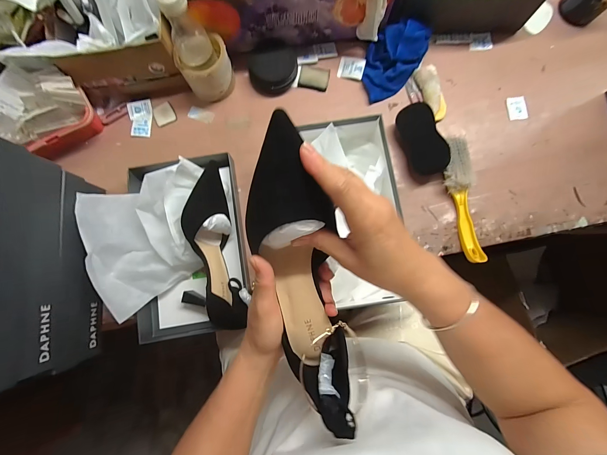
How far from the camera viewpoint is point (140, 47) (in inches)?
17.92

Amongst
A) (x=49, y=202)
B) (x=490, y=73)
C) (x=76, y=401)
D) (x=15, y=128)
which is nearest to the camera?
(x=49, y=202)

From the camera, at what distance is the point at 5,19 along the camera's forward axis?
439mm

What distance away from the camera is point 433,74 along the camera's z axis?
1.730ft

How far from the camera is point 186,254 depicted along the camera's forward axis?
44.8cm

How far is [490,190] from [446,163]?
109 mm

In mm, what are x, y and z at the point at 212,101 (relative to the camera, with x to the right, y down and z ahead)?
(-178, -248, 544)

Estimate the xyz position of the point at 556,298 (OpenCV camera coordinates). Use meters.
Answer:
(0.950, 0.268, 1.039)

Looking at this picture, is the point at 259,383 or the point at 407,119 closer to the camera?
the point at 259,383

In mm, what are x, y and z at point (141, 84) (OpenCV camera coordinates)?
(-306, -271, 524)

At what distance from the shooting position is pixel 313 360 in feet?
0.97

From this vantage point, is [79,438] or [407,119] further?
[79,438]

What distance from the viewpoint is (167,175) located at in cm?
42.2

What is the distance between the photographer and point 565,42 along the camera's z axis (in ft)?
1.79

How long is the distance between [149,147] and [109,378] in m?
0.96

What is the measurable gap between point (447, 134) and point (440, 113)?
44 mm

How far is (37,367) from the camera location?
363 mm

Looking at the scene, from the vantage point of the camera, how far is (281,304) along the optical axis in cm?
28.5

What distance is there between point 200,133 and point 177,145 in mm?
50

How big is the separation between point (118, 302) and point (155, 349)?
0.85 m

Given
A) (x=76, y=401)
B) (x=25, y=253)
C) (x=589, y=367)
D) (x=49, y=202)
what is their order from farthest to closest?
(x=76, y=401), (x=589, y=367), (x=49, y=202), (x=25, y=253)

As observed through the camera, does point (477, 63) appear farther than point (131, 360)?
No

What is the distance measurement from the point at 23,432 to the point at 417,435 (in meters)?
1.22
